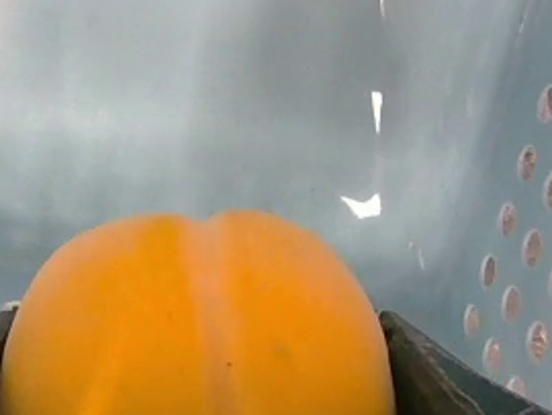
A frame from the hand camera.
The yellow-orange round fruit located at (x=199, y=401) has a depth from the camera of 10.1 centimeters.
Measured point to point, point (x=250, y=309) and the yellow-orange round fruit located at (x=199, y=401) are 1.5 centimeters apart.
The distance from the camera to point (x=27, y=48) comes out to 19.4 centimeters.
